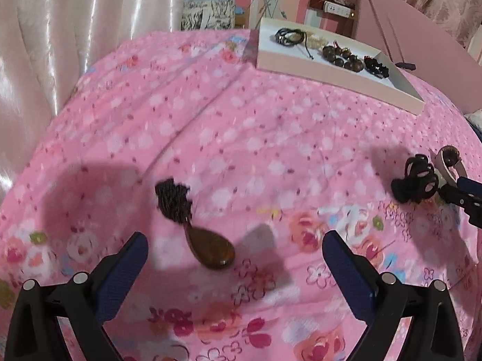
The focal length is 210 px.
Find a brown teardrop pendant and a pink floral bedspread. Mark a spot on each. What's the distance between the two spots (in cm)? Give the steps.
Brown teardrop pendant: pixel (213, 251), depth ≈ 13.9 cm
Pink floral bedspread: pixel (282, 161), depth ≈ 19.2 cm
Difference in the image plane ≈ 8.7 cm
Depth difference = 19.2 - 13.9 = 5.3 cm
Total distance = √(difference in the image plane² + depth difference²) = √(8.7² + 5.3²) = 10.2 cm
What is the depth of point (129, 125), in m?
0.176
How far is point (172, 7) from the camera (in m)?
0.408
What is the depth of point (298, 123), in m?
0.226
